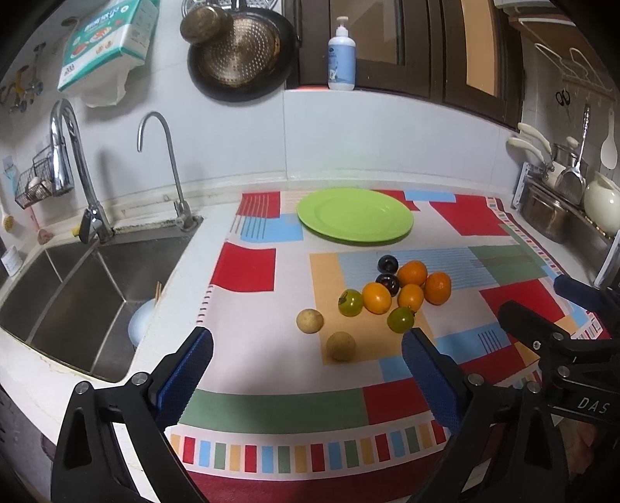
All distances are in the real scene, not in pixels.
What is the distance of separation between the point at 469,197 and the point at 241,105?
60.6 centimetres

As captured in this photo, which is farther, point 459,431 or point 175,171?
point 175,171

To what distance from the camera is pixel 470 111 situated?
447 millimetres

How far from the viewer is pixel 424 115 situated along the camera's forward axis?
421mm

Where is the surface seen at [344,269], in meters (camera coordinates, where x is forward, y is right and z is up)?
(0.324, 0.051, -0.009)

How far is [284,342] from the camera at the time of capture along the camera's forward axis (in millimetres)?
232

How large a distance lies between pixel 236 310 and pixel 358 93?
0.471 m

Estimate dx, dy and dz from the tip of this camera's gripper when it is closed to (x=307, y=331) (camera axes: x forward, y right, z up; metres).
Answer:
(0.103, 0.000, -0.035)

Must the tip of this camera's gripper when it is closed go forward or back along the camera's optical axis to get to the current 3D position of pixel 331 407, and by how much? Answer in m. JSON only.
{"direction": "forward", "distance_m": 0.046}

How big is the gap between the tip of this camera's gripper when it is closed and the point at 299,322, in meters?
0.105

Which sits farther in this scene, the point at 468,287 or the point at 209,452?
the point at 468,287

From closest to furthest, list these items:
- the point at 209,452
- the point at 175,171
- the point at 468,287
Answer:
the point at 209,452 → the point at 468,287 → the point at 175,171

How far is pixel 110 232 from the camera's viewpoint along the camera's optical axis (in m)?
0.457

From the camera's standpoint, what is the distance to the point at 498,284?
0.285 meters

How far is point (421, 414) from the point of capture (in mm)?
162

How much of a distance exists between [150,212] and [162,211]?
4.0cm

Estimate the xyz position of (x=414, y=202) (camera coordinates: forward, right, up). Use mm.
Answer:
(507, 252, 141)

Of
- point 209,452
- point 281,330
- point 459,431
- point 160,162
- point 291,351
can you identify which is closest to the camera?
point 459,431

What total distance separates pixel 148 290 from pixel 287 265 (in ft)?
1.428

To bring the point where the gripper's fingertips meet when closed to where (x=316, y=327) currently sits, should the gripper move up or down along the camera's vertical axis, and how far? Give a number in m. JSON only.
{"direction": "down", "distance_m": 0.031}

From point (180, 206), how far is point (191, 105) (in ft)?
0.738

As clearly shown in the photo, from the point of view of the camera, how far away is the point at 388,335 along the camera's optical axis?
0.771 feet

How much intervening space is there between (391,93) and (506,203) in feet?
1.603

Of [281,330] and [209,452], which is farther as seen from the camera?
[281,330]

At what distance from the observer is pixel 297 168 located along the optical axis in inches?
19.71

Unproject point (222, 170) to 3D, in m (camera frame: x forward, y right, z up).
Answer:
(0.488, -0.192, 0.210)

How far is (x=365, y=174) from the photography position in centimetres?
51.3
